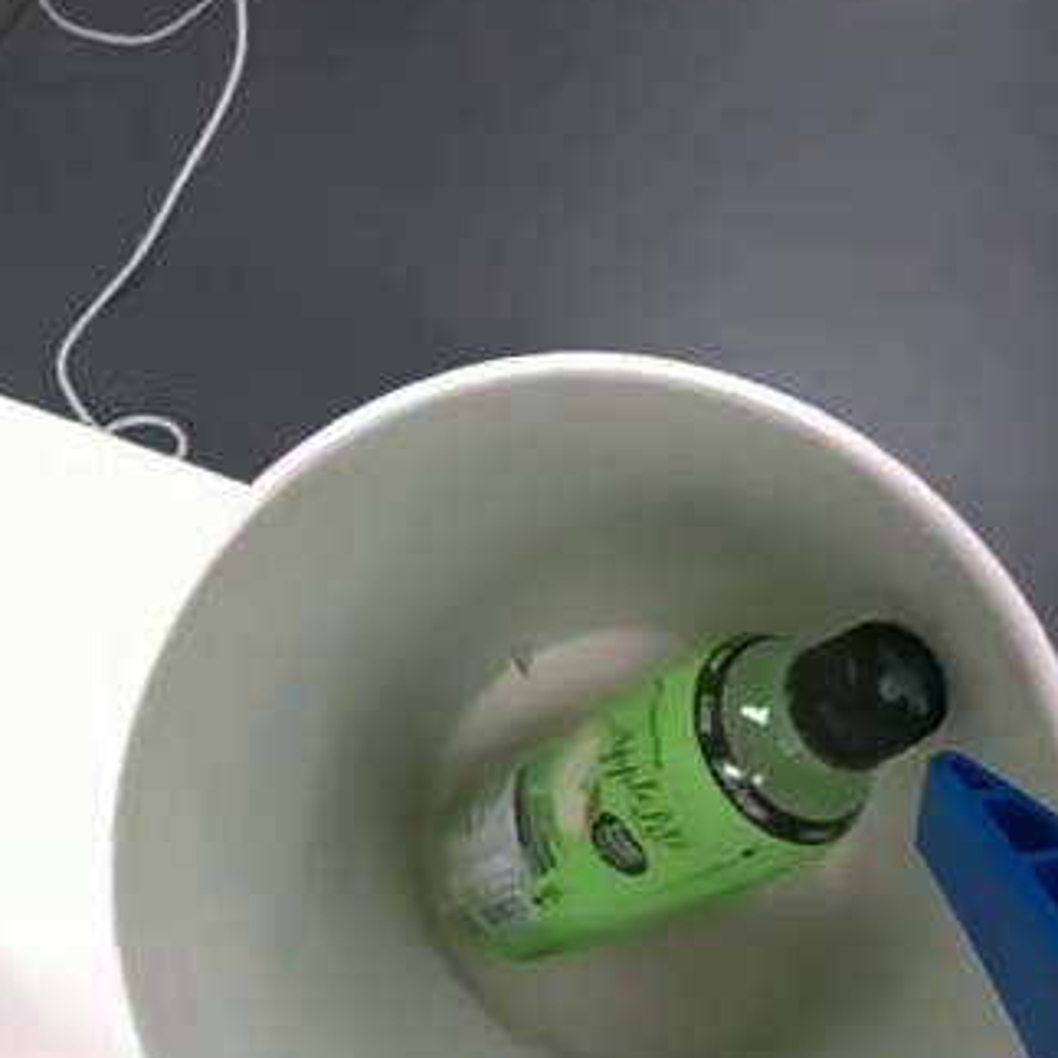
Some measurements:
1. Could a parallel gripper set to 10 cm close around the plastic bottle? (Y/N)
Y
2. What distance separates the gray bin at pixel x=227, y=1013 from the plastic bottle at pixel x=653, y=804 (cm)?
11.6 cm
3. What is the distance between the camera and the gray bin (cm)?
30.3 cm
